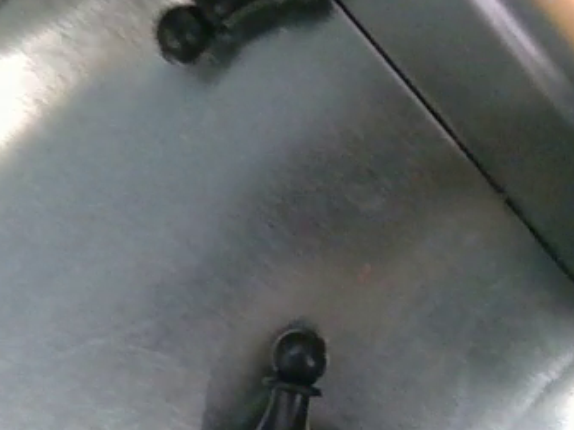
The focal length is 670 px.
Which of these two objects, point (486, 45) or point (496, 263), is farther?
point (496, 263)

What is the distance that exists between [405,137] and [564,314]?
3.5cm

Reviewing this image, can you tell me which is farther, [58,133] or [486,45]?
[58,133]

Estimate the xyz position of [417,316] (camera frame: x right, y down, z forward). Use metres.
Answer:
(0.019, 0.015, 0.099)

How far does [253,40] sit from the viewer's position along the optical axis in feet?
0.323

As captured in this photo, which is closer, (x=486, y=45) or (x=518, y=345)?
(x=486, y=45)

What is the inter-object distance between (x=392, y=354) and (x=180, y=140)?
0.045 meters

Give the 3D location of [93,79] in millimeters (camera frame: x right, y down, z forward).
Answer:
(-29, -20, 100)

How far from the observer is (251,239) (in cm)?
9.9

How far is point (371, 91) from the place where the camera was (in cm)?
9.8

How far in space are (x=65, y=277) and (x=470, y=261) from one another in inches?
2.39

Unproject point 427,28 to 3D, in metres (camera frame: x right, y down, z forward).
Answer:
(0.015, -0.020, 0.074)

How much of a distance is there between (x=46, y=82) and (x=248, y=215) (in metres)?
0.036

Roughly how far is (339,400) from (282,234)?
2.6cm

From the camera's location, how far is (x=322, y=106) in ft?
0.323

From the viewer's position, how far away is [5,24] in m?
0.099

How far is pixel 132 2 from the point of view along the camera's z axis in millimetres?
99

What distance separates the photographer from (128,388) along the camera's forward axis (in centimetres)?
10.0

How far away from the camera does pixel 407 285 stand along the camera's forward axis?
99 millimetres

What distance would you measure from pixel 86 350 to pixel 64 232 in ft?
0.060

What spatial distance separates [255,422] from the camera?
0.100 m
